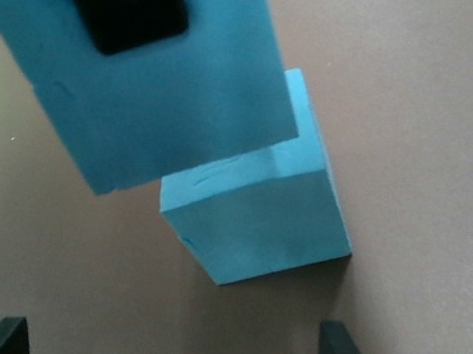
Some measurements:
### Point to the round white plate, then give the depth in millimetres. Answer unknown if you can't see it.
unknown

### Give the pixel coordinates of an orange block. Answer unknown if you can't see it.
unknown

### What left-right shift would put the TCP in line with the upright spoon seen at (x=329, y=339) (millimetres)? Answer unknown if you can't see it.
unknown

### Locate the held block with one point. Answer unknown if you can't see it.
(x=162, y=101)

